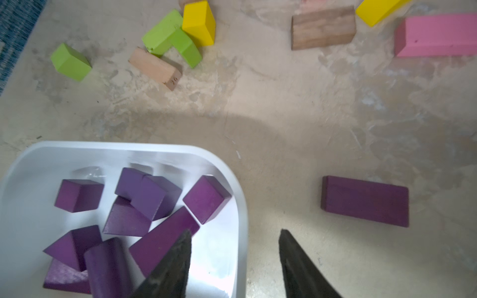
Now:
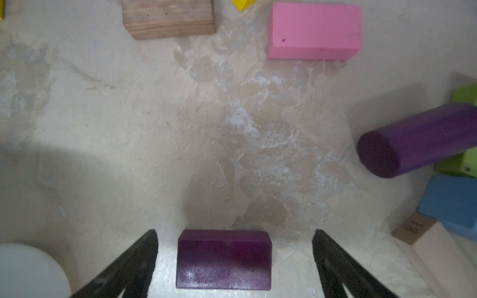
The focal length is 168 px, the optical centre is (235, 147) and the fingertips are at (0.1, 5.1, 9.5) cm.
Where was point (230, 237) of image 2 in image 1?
[368, 184]
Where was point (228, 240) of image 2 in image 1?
[367, 186]
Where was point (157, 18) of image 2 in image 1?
[316, 34]
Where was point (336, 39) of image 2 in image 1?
[467, 37]
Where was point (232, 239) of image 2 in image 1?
[370, 186]
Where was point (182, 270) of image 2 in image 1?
[330, 200]
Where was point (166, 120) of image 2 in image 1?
[311, 100]
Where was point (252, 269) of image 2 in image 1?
[391, 209]
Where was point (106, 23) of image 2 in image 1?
[273, 42]
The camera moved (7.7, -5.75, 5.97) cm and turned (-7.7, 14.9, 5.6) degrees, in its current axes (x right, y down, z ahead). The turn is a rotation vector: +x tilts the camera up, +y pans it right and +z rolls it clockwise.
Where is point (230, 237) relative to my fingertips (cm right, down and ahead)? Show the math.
In image 1: (368, 184)
Lens distortion: small
Corrected for the turn = (368, 184) rotated by (7.7, -14.9, -5.6) degrees = (308, 148)
Shift in y = 148 − 237 = -89 px
Pixels from centre = 148 − 147 = 1 px
Depth = (focal length × move down − pixels from centre × move ahead) ÷ shift = (168 × (-5.75) − 1 × 5.97) ÷ (-89) = (-966 − 5.97) ÷ (-89) = -971.97 ÷ (-89) = 10.9 cm
Right of the camera ≈ -0.3 cm
Down from the camera ≈ 5.4 cm
From the fingertips = (right, down, depth) − fingertips = (-0.3, 5.4, 10.9) − (0.1, 5.1, 9.5) = (-0.4, 0.3, 1.4) cm
Between the fingers? maybe
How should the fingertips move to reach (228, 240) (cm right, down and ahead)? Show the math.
In image 1: (367, 186)
Lens distortion: small
Corrected for the turn = (367, 186) rotated by (7.7, -14.9, -5.6) degrees = (307, 150)
Shift in y = 150 − 240 = -90 px
Pixels from centre = 150 − 147 = 3 px
Depth = (focal length × move down − pixels from centre × move ahead) ÷ shift = (168 × (-5.75) − 3 × 5.97) ÷ (-90) = (-966 − 17.91) ÷ (-90) = -983.91 ÷ (-90) = 10.9 cm
Right of the camera ≈ -0.5 cm
Down from the camera ≈ 5.6 cm
From the fingertips = (right, down, depth) − fingertips = (-0.5, 5.6, 10.9) − (0.1, 5.1, 9.5) = (-0.6, 0.5, 1.4) cm
Between the fingers? maybe
